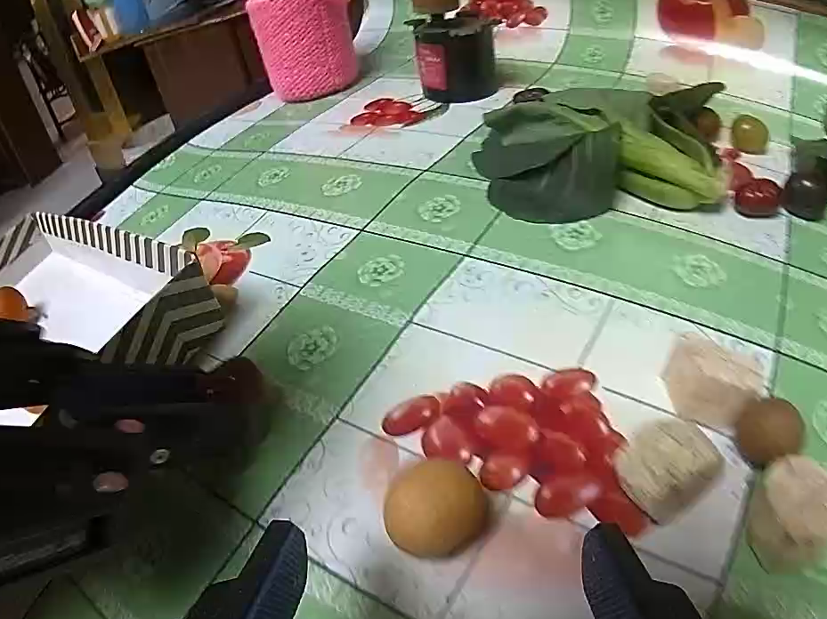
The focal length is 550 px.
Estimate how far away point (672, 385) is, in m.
0.171
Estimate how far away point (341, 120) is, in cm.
35.7
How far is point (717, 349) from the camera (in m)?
0.162
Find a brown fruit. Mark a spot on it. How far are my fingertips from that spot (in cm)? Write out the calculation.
Where the fingertips would meet: at (446, 540), depth ≈ 12.9 cm
Brown fruit: at (434, 506), depth ≈ 13.8 cm
Forward = object depth - fingertip depth = 13.8 - 12.9 = 0.9 cm
Right of the fingertips ≈ -0.3 cm
Down from the fingertips ≈ -0.7 cm
Straight-line distance = √(forward² + right² + down²) = √(0.9² + (-0.3)² + (-0.7)²) = 1.2 cm
